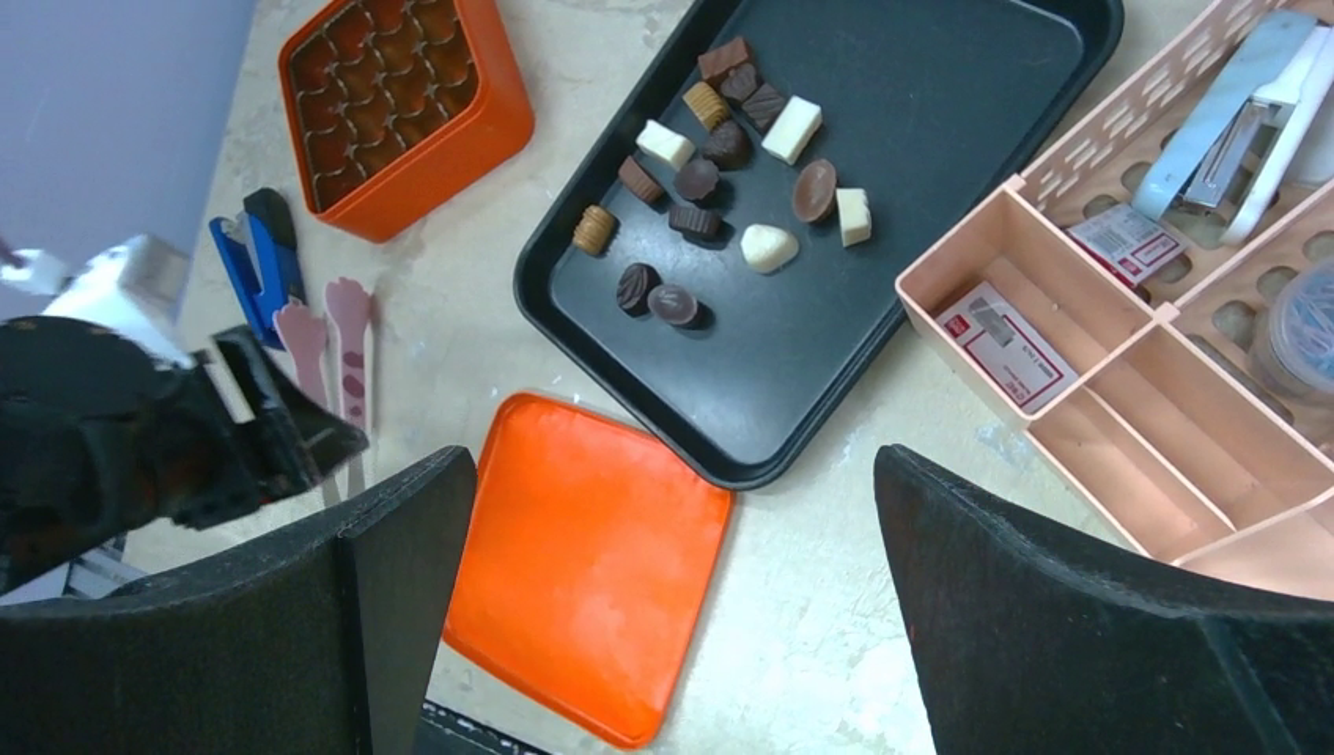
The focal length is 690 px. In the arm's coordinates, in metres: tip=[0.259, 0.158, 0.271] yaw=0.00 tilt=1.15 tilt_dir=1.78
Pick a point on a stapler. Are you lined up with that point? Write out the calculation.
Stapler: at (1243, 103)
Spot straight below the gripper: (870, 501)
Offset right in the image ≈ 0.184 m
Offset up in the image ≈ 0.175 m
Image right, in the arm's axes = (cos(yaw), sin(yaw)) = (cos(0.00), sin(0.00)) = (1.000, 0.000)
Image up, in the arm's axes = (-sin(yaw), cos(yaw)) = (0.000, 1.000)
Move = offset right × image right + offset up × image up = 0.184 × (1.000, 0.000) + 0.175 × (0.000, 1.000) = (0.184, 0.175) m
Goal = tip + move = (0.259, 0.158) + (0.184, 0.175) = (0.443, 0.333) m
Distance to move = √(0.184² + 0.175²) = 0.254 m
Lined up (within 0.02 m)? 0.254 ≥ 0.02, so no
